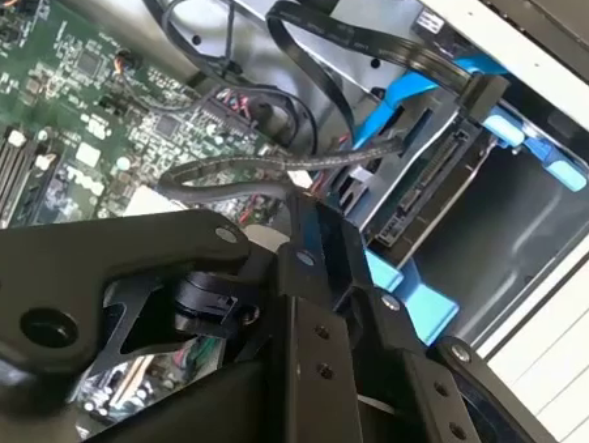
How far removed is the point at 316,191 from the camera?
28.7 centimetres

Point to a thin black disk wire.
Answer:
(259,164)

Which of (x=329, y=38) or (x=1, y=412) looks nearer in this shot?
(x=1, y=412)

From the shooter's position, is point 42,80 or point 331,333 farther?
point 42,80

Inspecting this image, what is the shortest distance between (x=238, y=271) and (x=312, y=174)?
186mm

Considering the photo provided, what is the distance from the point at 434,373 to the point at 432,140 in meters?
0.123

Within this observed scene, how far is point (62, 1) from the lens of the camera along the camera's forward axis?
0.324 metres

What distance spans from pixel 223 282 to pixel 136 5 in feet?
0.901

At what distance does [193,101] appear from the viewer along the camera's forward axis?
0.330 meters

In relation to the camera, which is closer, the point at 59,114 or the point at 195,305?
the point at 195,305

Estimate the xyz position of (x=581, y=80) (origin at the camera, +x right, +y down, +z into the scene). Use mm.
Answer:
(95, -47, 172)

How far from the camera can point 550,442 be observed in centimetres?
9.7

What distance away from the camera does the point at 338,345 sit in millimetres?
91

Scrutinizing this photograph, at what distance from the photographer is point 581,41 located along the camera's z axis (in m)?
0.167

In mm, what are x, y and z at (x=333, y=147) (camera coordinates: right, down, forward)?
(26, -48, 340)

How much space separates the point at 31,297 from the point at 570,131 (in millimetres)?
186

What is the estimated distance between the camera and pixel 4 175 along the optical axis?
337 millimetres

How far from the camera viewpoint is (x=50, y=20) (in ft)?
1.046
